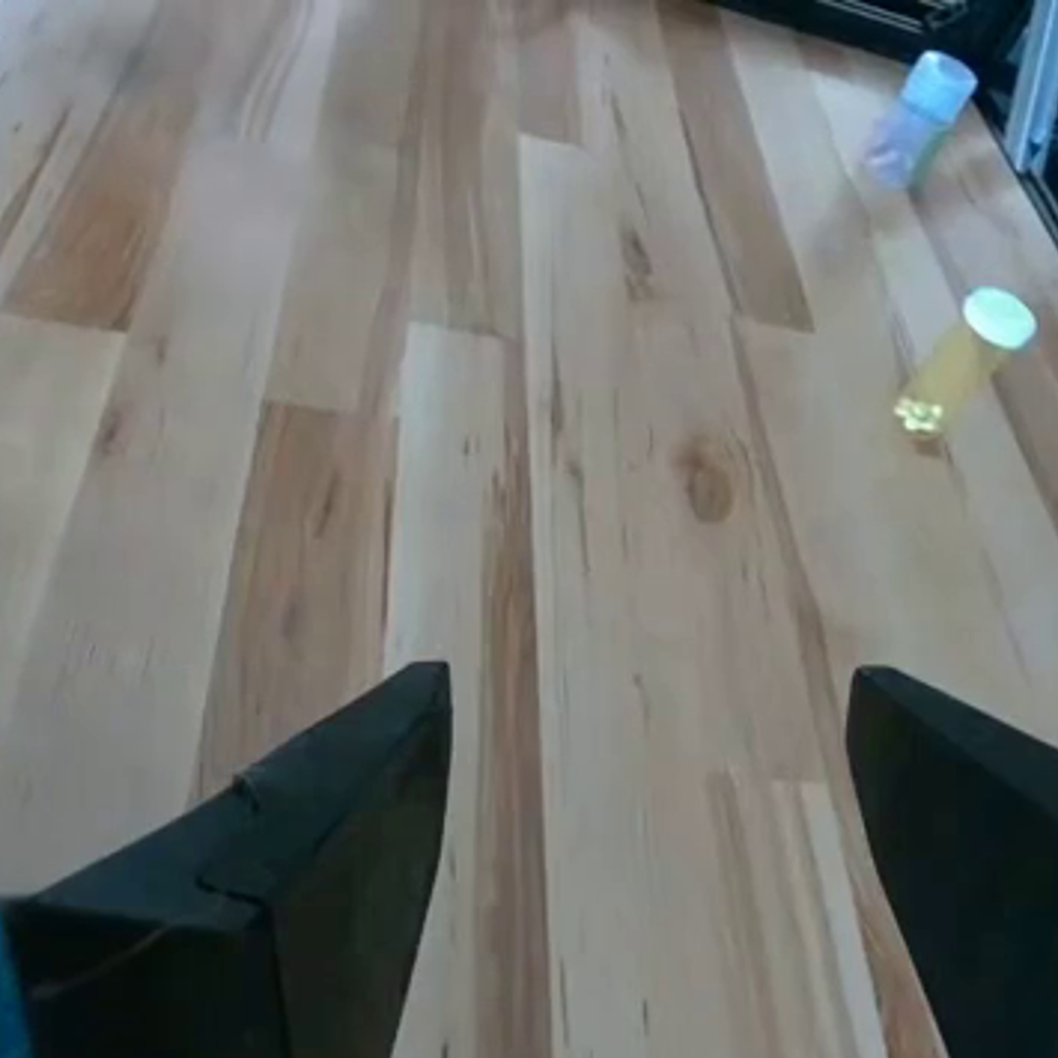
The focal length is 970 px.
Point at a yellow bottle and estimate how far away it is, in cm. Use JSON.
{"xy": [987, 338], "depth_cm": 35.7}
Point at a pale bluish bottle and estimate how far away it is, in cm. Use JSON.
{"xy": [943, 84], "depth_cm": 49.0}
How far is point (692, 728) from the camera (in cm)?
28.5
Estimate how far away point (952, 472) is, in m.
0.395
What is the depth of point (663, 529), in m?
0.329
